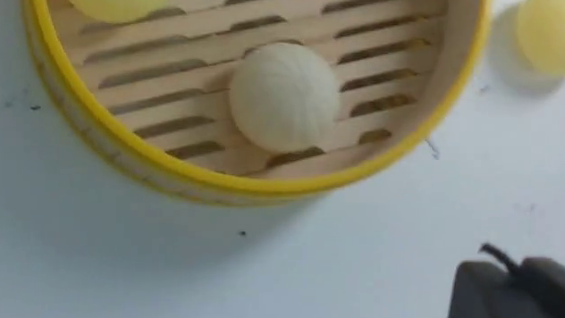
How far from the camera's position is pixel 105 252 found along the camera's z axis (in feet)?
1.275

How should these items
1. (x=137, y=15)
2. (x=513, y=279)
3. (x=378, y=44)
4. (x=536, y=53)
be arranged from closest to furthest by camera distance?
(x=513, y=279) → (x=137, y=15) → (x=378, y=44) → (x=536, y=53)

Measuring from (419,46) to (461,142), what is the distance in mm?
64

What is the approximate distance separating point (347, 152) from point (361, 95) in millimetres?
32

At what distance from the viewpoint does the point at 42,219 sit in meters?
0.381

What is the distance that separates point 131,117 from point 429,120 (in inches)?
5.42

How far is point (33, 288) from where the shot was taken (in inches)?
14.79

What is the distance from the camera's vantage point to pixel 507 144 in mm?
465

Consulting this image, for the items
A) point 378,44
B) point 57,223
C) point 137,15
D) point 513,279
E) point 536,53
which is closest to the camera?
point 513,279

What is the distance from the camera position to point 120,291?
0.388 m

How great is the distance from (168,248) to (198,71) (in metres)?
0.090

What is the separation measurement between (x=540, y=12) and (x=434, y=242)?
13.5 cm

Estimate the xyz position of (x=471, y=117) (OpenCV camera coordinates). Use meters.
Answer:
(0.103, -0.023, 0.460)

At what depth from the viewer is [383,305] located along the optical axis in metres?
0.430

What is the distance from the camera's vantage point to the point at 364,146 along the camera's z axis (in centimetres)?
40.2

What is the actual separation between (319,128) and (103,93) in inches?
3.99

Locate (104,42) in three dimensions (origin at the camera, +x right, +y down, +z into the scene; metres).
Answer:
(-0.083, -0.055, 0.370)

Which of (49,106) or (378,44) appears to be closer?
(49,106)

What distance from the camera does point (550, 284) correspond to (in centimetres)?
11.2

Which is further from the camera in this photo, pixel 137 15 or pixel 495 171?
pixel 495 171

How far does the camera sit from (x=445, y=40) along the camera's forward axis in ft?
1.368

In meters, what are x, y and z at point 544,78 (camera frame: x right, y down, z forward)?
(0.148, -0.046, 0.478)

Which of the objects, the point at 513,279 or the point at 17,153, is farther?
the point at 17,153
